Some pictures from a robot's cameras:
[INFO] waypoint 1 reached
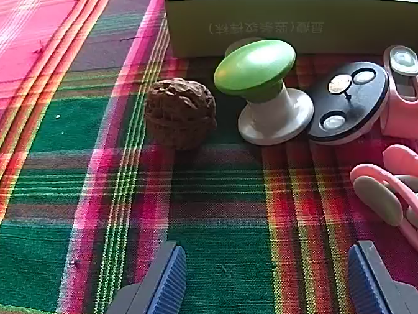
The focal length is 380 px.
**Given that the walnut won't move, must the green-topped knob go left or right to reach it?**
Left.

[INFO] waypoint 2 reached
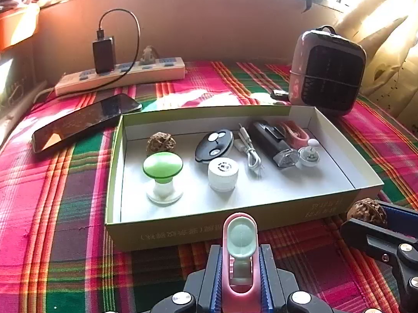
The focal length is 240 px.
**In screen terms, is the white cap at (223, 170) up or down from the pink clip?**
Up.

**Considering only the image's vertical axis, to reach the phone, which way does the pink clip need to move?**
Up.

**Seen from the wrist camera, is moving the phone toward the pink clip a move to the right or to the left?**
Right.

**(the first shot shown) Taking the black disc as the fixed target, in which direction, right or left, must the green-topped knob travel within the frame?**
Right.

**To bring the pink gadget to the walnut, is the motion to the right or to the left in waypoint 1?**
Left.

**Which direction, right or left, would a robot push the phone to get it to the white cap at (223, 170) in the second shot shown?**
Right.

